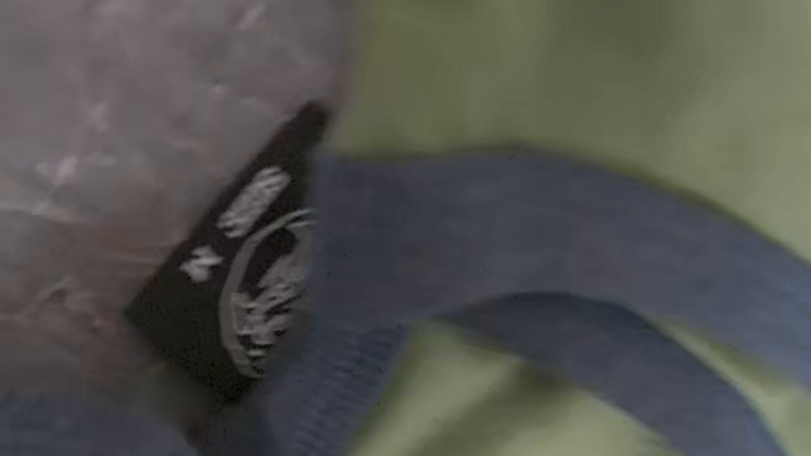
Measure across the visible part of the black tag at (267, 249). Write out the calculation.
Physical size ≈ 1.7 cm
Edges: (210, 206), (304, 278)
Size in the image = √((304 − 210)² + (278 − 206)²) = 118 px
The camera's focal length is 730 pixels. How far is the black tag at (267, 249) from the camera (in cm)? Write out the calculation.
Distance from the camera = focal length × physical size / size in the image = 730 × 1.7 / 118 = 10.5 cm
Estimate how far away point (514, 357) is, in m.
0.12
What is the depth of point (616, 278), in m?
0.11
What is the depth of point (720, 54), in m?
0.11
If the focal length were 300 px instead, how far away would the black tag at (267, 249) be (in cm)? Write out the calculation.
Distance from the camera = focal length × physical size / size in the image = 300 × 1.7 / 118 = 4.3 cm
